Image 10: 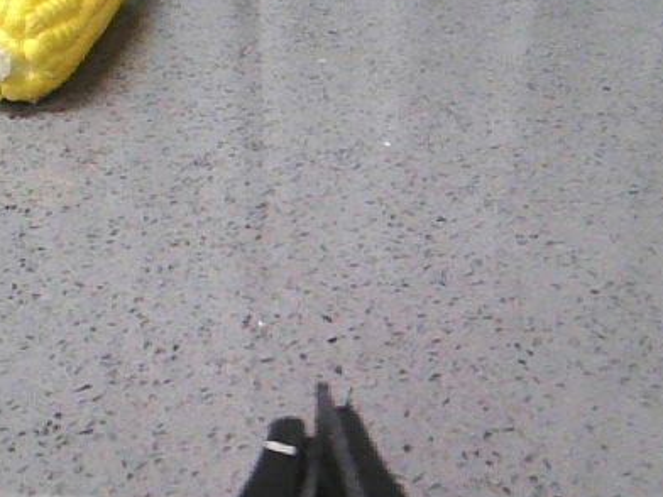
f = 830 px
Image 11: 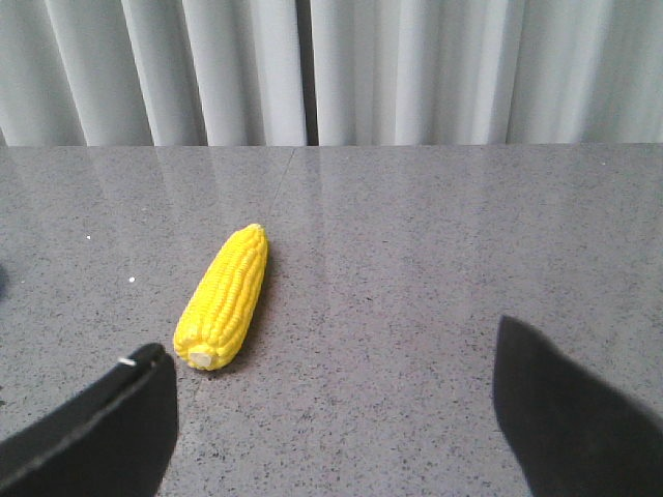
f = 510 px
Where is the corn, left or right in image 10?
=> left
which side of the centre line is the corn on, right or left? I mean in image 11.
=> left
